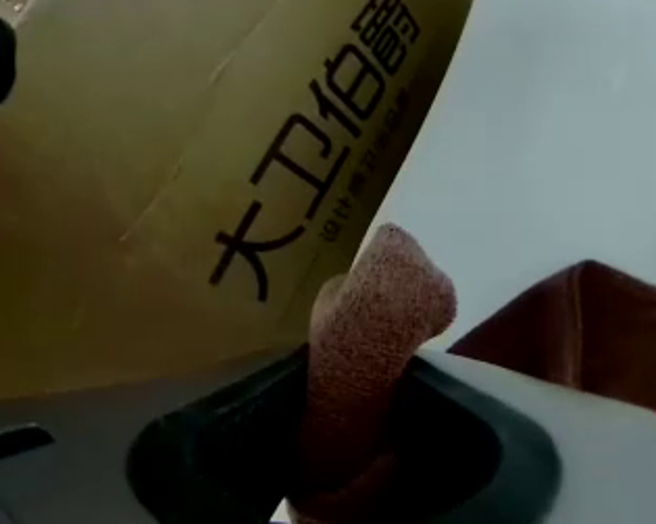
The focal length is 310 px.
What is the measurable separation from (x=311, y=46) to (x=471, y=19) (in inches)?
5.29

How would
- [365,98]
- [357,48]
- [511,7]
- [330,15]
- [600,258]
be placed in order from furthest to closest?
1. [365,98]
2. [357,48]
3. [330,15]
4. [511,7]
5. [600,258]

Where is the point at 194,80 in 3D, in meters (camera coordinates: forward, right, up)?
(0.184, -0.095, 0.121)

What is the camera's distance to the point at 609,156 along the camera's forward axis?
117 mm

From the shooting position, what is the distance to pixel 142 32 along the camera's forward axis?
0.480 ft

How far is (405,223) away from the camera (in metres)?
0.19

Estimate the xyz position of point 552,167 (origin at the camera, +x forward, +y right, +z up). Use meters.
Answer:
(0.136, 0.119, 0.045)

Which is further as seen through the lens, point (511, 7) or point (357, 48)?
point (357, 48)

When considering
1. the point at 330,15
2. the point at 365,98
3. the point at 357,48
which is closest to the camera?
the point at 330,15

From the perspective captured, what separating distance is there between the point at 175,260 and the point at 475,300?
0.688 ft

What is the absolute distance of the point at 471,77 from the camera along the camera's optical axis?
0.575 ft

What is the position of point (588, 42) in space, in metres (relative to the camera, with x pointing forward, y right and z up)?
(0.121, 0.157, 0.123)

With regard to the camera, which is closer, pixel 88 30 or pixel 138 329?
pixel 88 30

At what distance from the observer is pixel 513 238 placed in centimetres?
14.7

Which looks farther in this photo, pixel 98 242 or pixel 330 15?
pixel 330 15

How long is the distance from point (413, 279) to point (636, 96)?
159 millimetres

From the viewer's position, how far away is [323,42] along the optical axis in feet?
0.74

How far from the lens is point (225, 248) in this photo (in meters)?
0.26

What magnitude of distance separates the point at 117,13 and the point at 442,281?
0.741ft

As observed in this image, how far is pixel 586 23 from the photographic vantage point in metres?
0.12

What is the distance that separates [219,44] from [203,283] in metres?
0.19

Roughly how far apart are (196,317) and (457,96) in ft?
0.88

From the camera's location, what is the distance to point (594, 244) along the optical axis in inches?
4.72
